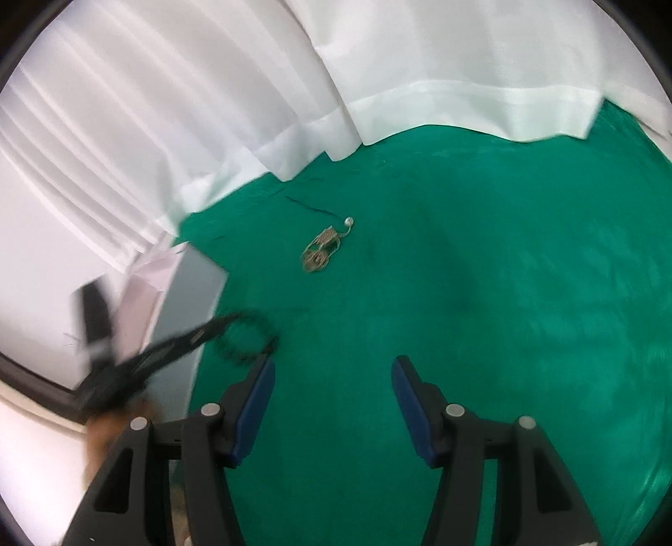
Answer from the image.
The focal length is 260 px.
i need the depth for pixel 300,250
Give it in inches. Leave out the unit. 14.3
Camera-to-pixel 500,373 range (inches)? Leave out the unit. 6.9
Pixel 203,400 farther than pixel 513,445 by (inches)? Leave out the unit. 10.5
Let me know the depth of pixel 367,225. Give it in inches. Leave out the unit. 12.7
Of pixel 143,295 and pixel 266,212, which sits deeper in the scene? pixel 143,295
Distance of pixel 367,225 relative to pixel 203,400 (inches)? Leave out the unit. 13.4
